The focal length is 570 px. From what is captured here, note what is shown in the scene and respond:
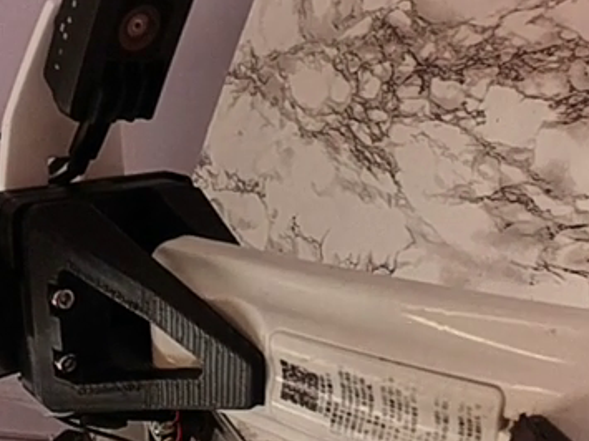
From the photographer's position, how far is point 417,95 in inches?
17.82

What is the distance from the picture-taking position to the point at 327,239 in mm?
511

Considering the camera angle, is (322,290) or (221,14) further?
(221,14)

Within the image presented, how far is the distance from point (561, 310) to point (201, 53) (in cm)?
73.0

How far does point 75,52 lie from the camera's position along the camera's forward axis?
0.503 feet

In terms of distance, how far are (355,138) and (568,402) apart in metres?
0.424

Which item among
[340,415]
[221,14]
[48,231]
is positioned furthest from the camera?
[221,14]

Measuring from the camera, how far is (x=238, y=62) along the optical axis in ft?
2.362

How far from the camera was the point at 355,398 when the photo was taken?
119mm

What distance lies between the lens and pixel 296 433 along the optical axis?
0.136 m

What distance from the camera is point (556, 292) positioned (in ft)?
1.070

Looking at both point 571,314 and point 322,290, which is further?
point 322,290

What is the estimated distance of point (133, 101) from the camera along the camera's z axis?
174 millimetres

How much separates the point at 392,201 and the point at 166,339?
1.067ft

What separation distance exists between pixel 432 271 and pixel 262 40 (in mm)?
400

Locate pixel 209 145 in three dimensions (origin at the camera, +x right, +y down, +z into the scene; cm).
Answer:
(-11.0, -9.7, 73.2)

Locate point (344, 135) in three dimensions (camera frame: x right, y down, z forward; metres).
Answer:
(0.046, -0.078, 0.519)

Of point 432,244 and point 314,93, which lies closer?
point 432,244

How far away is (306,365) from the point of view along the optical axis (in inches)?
4.98

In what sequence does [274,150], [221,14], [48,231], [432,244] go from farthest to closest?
1. [221,14]
2. [274,150]
3. [432,244]
4. [48,231]

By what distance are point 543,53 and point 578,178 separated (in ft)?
0.314

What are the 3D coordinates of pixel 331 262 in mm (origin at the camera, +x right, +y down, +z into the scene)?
(32, 37, 500)
